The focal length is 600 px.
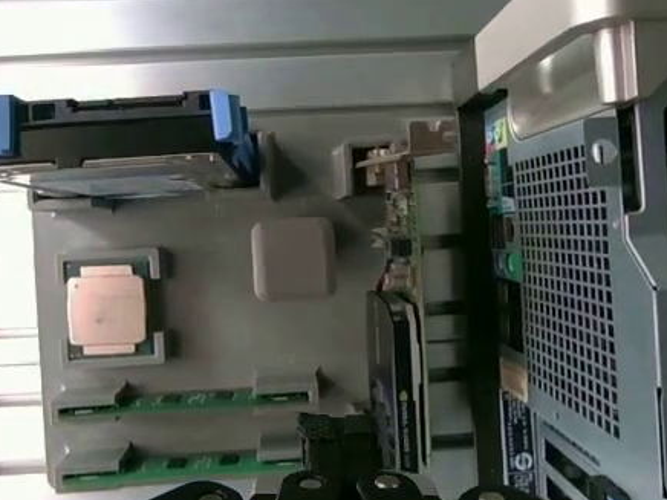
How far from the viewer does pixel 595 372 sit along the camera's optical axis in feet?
0.797

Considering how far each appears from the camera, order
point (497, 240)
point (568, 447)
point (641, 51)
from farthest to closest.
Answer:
point (497, 240)
point (568, 447)
point (641, 51)

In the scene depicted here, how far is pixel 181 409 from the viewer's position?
0.330m

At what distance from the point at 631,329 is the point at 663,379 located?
0.066ft

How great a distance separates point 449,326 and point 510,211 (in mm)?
86

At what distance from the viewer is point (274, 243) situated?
213mm

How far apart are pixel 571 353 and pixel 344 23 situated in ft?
0.735

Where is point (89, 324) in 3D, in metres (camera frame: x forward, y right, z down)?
(0.330, -0.135, 0.041)

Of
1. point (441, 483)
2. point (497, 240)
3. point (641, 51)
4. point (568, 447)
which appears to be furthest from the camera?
point (441, 483)

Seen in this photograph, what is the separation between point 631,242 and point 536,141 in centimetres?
8.2

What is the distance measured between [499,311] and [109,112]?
23.7cm

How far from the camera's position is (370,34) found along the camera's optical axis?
35.7 centimetres

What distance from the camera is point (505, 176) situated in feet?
1.049

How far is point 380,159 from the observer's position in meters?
0.273

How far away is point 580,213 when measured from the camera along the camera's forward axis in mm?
246

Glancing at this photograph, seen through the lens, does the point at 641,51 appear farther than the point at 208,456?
No

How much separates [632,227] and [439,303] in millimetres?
164

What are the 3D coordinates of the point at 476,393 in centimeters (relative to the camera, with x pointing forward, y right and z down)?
(35.7, 8.2, 8.3)

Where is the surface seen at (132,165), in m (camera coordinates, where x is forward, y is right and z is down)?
(0.208, -0.071, -0.030)

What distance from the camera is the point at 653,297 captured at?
199 millimetres

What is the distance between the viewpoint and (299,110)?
1.165 feet

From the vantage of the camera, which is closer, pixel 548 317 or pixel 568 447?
pixel 548 317
